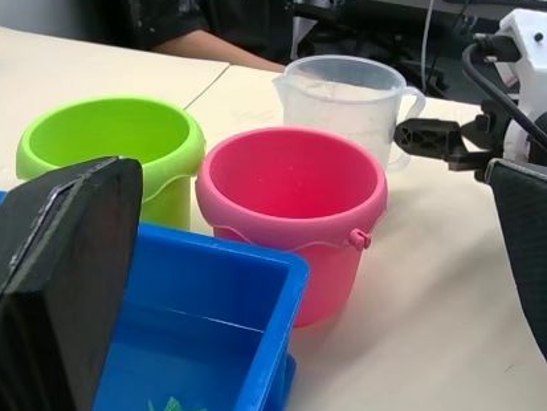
Which of the spot at (437, 314) or the spot at (219, 40) is the shorter distance from the camera?
the spot at (437, 314)
Which is the closer of the two, the spot at (162, 379) or the spot at (366, 113)?
the spot at (162, 379)
The spot at (41, 231) or the spot at (282, 167), farther from camera?
the spot at (282, 167)
How far apart, point to point, are the spot at (207, 259) and the spot at (41, 231)? (in centimetres)
approximately 21.8 centimetres
Need depth of the spot at (207, 259) from the camera. (in centimetres)
approximately 28.4 centimetres
what's the real distance the spot at (437, 314) to the spot at (219, 40)
(in centimetres)
approximately 67.2 centimetres
